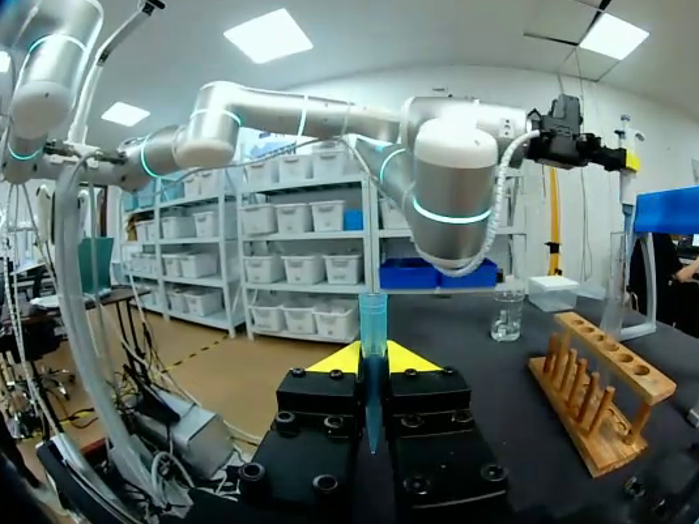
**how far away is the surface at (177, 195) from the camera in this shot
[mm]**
Close to 2867 millimetres.

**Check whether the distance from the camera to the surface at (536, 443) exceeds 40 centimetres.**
No

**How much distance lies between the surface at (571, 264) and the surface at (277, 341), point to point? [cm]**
It's about 281.1 centimetres.

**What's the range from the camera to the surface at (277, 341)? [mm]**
Depth: 2366 millimetres.

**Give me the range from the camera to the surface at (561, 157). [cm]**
About 27.6 centimetres.

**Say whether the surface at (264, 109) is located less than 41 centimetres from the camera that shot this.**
No

